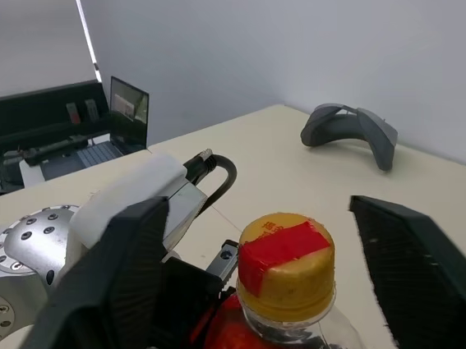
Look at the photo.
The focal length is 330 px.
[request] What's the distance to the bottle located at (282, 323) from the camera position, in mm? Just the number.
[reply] 87
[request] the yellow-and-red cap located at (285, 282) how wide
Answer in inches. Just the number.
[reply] 1.0
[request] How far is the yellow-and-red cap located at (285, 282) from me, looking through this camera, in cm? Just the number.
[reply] 8.1
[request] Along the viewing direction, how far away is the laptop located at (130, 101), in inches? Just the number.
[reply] 33.7
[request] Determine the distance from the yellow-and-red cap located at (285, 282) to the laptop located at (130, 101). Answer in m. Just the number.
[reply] 0.856
